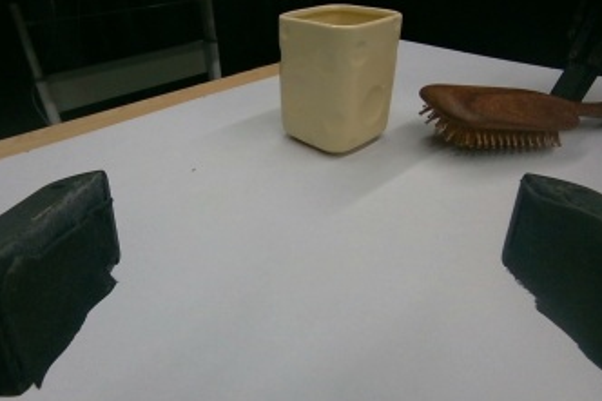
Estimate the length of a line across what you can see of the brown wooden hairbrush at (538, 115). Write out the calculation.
True span ≈ 4.7 cm
Endpoints: (536, 147), (540, 93)
Apparent span = √((540 − 536)² + (147 − 93)²) = 54 px
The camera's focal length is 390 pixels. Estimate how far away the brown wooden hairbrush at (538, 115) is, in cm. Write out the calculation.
Distance from the camera = focal length × true span ÷ apparent span = 390 × 4.7 ÷ 54 = 33.9 cm
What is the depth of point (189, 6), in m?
1.89
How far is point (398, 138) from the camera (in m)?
0.38
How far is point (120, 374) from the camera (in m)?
0.18
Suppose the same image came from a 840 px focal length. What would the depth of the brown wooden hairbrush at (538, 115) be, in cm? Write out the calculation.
Distance from the camera = focal length × true span ÷ apparent span = 840 × 4.7 ÷ 54 = 73.1 cm
